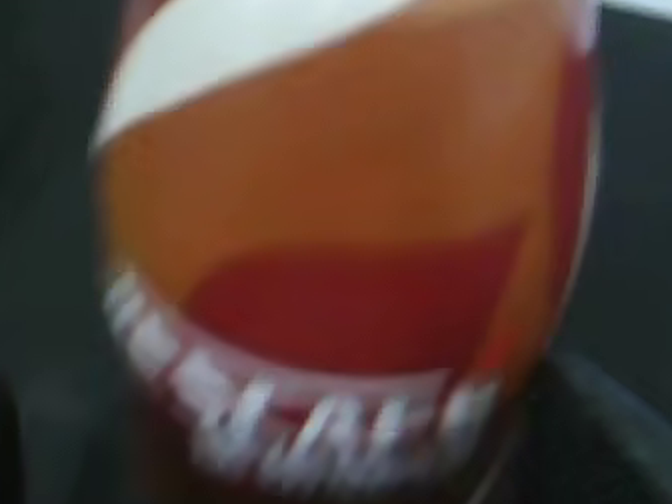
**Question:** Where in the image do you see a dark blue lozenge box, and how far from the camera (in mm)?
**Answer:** This photo doesn't show any dark blue lozenge box.

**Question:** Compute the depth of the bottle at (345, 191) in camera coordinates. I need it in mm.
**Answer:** Depth: 85 mm.

